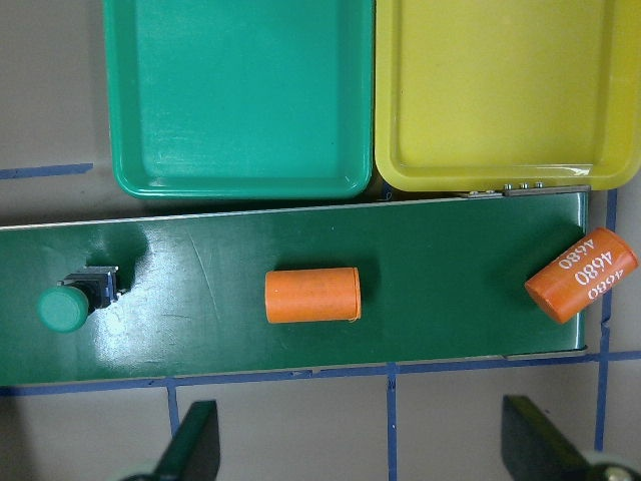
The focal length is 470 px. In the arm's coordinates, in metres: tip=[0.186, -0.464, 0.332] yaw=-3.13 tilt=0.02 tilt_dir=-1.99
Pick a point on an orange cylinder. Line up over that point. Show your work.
Orange cylinder: pixel (586, 271)
Spot straight below the gripper: (335, 281)
Error right in the image ~ 0.217 m
Error up in the image ~ 0.004 m
Image right, in the arm's axes = (cos(yaw), sin(yaw)) = (cos(-3.13), sin(-3.13)) = (-1.000, -0.012)
Image up, in the arm's axes = (-sin(yaw), cos(yaw)) = (0.012, -1.000)
Move = error right * image right + error up * image up = 0.217 * (-1.000, -0.012) + 0.004 * (0.012, -1.000) = (-0.217, -0.007) m
New position = tip + move = (0.186, -0.464) + (-0.217, -0.007) = (-0.031, -0.471) m
Distance to move = sqrt((-0.217)**2 + (-0.007)**2) = 0.217 m
Lined up already (within 0.02 m)? 0.217 >= 0.02, so no
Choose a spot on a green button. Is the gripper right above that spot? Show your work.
Green button: pixel (63, 305)
Spot straight below the gripper: (335, 281)
Error right in the image ~ -0.214 m
Error up in the image ~ -0.008 m
Image right, in the arm's axes = (cos(yaw), sin(yaw)) = (cos(-3.13), sin(-3.13)) = (-1.000, -0.012)
Image up, in the arm's axes = (-sin(yaw), cos(yaw)) = (0.012, -1.000)
Move = error right * image right + error up * image up = -0.214 * (-1.000, -0.012) + (-0.008) * (0.012, -1.000) = (0.214, 0.011) m
New position = tip + move = (0.186, -0.464) + (0.214, 0.011) = (0.400, -0.453) m
Distance to move = sqrt(0.214**2 + 0.011**2) = 0.214 m
Lined up (within 0.02 m)? 0.214 >= 0.02, so no
